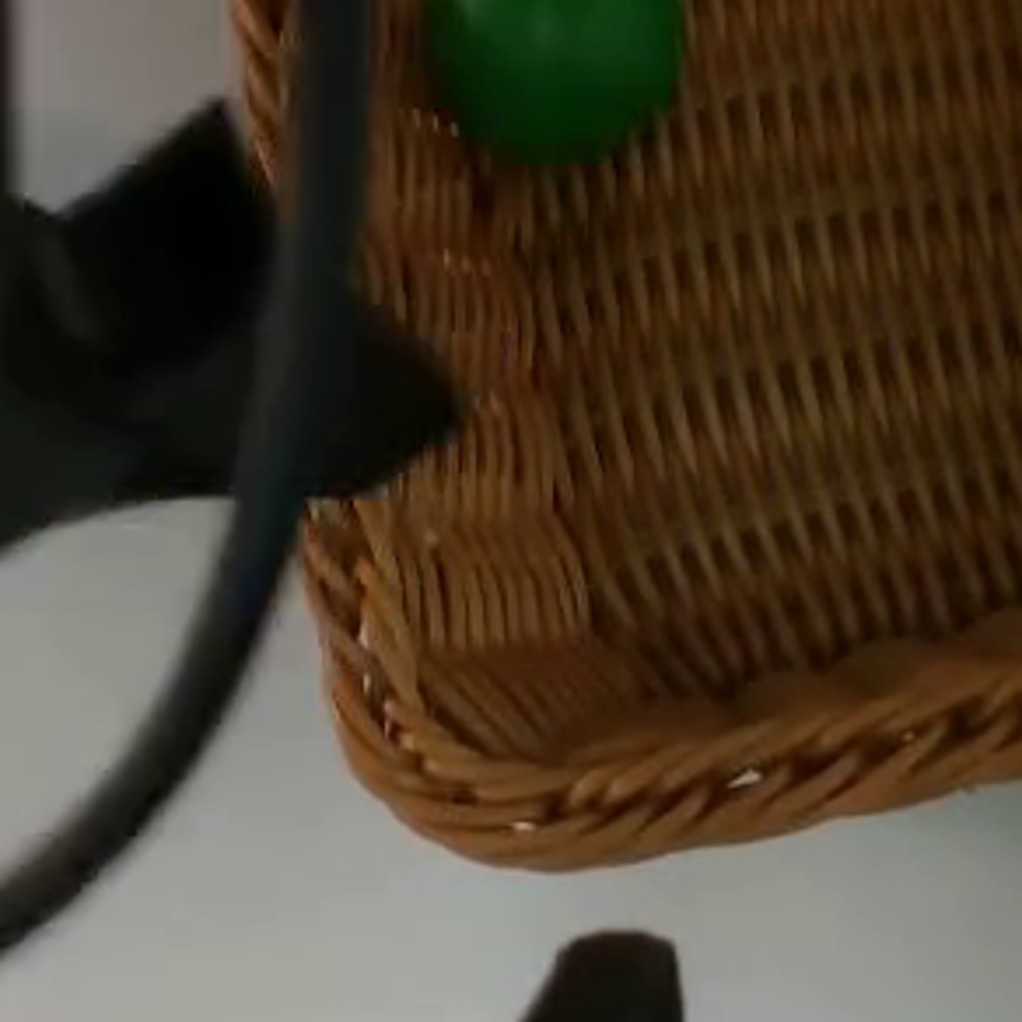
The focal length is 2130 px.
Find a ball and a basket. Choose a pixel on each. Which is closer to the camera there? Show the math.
Ball: at (558, 15), depth ≈ 34.1 cm
Basket: at (995, 677), depth ≈ 29.2 cm
Depths: 29.2 < 34.1
Closer to the camera: basket
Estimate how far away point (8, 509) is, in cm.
20.5
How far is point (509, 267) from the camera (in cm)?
36.5
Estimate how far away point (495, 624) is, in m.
0.328
